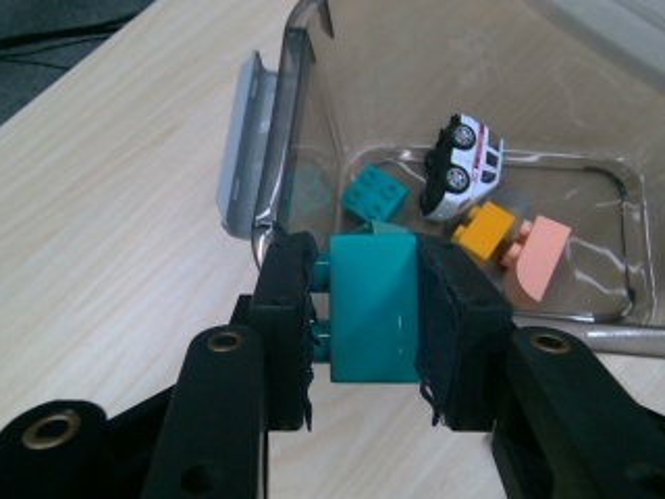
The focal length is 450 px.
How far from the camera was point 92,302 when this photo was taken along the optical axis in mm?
310

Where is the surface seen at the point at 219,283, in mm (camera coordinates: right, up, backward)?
(-77, -23, -306)

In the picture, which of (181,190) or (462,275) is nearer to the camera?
(462,275)

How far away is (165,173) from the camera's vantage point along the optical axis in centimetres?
33.5

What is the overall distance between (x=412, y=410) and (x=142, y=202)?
237mm

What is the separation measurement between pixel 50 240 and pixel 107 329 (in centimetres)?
8.6

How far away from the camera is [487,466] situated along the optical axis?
259 mm

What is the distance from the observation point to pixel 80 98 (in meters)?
0.36

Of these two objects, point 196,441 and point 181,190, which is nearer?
point 196,441

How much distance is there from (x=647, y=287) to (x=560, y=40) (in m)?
0.19

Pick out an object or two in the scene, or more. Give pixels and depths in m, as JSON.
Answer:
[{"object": "toy car", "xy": [460, 163], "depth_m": 0.265}, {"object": "teal brick", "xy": [373, 306], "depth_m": 0.097}]

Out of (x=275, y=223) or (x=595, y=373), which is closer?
(x=595, y=373)

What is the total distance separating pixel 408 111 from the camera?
13.02 inches

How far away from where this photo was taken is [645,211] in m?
0.29

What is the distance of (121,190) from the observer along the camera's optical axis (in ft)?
1.10

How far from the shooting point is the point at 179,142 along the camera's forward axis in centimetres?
34.2

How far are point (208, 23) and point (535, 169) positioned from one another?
0.28 meters

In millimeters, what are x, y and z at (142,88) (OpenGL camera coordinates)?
(-154, 131, -361)
